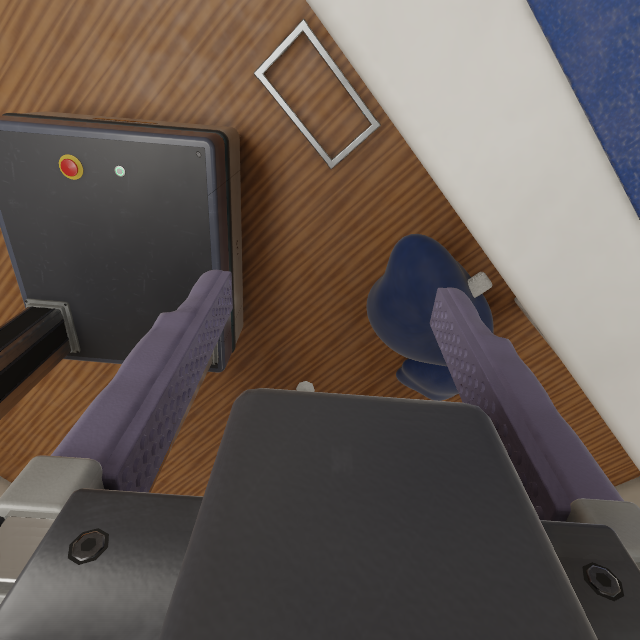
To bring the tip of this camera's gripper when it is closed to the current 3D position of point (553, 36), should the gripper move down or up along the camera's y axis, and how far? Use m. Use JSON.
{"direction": "up", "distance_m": 0.194}

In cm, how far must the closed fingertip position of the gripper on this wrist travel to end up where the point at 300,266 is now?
103.7

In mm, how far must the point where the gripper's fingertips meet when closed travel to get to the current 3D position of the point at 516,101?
268

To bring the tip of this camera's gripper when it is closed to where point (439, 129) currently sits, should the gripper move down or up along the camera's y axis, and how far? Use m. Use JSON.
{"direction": "up", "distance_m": 0.145}

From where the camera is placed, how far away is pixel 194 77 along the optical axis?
0.97 metres

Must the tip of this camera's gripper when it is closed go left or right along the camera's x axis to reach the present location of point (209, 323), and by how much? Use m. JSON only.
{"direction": "left", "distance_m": 0.040}

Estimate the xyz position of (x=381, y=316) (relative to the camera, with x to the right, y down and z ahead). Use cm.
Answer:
(15.3, -0.9, 103.9)

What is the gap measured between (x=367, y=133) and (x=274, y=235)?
35.5cm

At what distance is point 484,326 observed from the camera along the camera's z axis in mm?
138

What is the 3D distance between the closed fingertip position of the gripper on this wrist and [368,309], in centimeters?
91.2

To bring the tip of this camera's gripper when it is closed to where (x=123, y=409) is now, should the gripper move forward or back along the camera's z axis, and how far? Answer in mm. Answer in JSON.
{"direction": "back", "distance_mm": 78}

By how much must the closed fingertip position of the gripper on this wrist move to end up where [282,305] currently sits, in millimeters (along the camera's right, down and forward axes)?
(-118, -35, 1090)

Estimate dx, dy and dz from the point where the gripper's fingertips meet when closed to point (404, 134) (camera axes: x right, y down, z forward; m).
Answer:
(0.065, -0.146, 0.179)

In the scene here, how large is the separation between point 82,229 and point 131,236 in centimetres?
10.5

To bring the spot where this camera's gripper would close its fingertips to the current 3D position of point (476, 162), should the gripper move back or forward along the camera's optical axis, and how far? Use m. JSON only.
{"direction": "forward", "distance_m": 0.178}

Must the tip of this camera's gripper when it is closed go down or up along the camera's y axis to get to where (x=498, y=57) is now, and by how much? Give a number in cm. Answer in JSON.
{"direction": "up", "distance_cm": 18.7}

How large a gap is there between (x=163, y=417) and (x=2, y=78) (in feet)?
4.25

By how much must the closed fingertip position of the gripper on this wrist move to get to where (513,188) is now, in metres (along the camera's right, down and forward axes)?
(0.160, -0.103, 0.187)

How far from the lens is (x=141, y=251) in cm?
91.5

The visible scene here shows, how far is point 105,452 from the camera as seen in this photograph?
0.08 m
